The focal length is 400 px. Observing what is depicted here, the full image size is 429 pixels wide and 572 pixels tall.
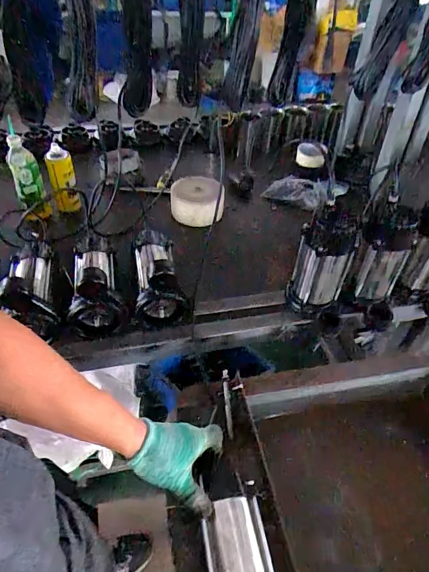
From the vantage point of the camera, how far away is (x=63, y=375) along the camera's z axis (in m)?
0.454

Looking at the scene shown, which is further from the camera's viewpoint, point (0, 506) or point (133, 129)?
point (133, 129)

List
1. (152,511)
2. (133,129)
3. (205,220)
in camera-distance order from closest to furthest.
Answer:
1. (205,220)
2. (152,511)
3. (133,129)

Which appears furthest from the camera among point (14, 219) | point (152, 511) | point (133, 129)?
point (133, 129)

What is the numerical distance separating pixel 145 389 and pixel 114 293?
219 mm

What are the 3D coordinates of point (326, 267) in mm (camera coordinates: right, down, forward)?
(230, -38, 816)

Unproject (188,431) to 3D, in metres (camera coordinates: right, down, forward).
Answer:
(-0.035, 0.196, 0.534)

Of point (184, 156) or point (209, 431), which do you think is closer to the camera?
point (209, 431)

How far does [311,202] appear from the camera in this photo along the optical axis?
47.12 inches

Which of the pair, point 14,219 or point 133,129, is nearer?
point 14,219

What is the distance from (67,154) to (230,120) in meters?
0.508

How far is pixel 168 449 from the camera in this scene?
49.7cm

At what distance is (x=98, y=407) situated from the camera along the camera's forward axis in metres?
0.463

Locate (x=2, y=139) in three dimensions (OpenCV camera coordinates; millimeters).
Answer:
(-495, -341, 917)

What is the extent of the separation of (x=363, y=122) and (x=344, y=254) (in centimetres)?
61.3

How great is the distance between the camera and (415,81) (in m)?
0.996

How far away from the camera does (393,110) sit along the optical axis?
1.172 meters

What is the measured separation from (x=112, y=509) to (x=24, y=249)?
0.834m

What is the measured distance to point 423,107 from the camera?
3.619 ft

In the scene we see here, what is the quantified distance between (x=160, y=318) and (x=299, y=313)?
299 mm

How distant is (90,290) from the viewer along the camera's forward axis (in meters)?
0.741

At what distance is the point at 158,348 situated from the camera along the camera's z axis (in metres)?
0.812

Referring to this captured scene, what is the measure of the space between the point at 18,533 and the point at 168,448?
0.211m
